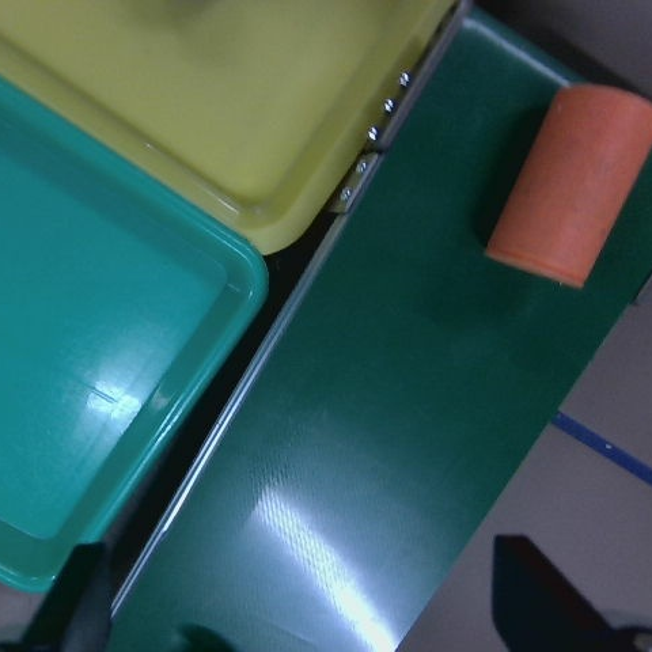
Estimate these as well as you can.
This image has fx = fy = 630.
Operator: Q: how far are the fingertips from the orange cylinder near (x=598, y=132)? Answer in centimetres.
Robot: approximately 22.4cm
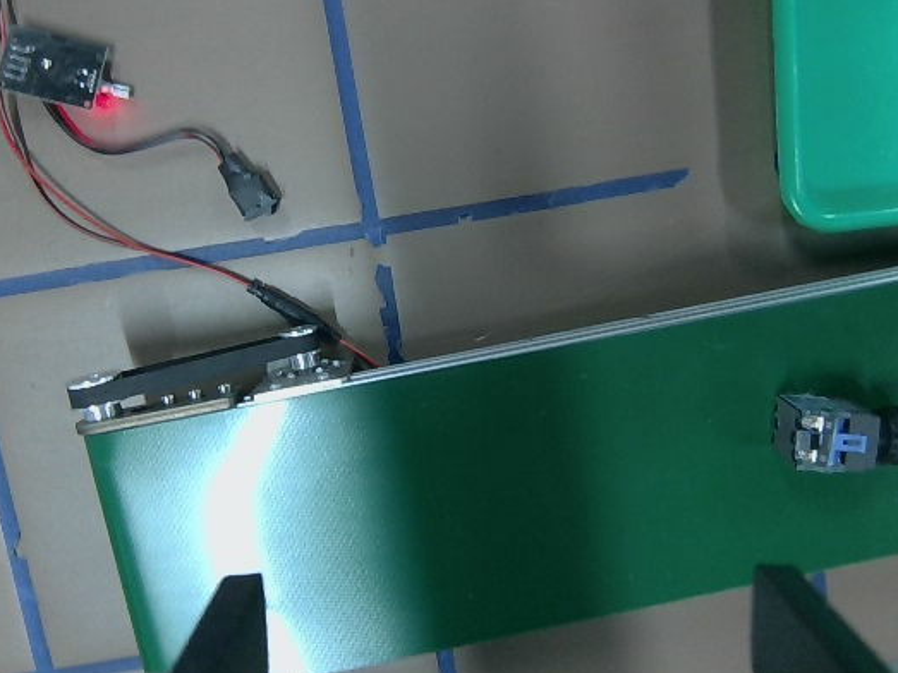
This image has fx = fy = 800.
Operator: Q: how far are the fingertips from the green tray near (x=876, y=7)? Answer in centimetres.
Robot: approximately 44.1cm
